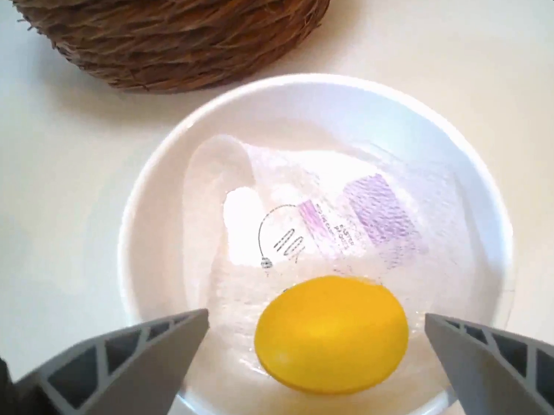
Give me the depth of the low white bowl at (301, 110).
Options: 390 mm | 100 mm | 157 mm | 248 mm
157 mm
gripper aperture needed for the egg at (334, 336)?
Options: 48 mm | 72 mm | 32 mm
48 mm
Guess how far the egg at (334, 336) is from the lens.
Options: 105 mm | 66 mm
105 mm
